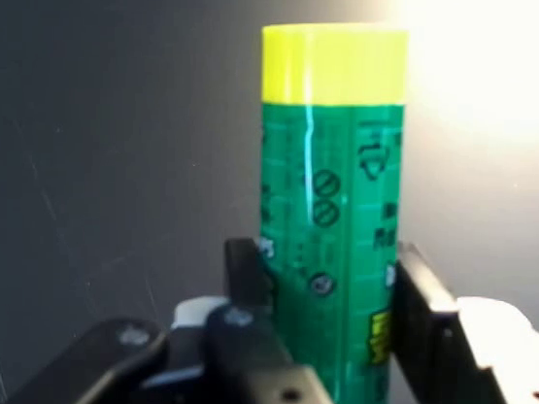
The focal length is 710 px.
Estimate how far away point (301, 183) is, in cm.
14.5
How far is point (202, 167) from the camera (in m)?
0.50
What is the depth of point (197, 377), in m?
0.12
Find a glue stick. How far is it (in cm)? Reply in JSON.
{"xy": [332, 156], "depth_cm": 14.2}
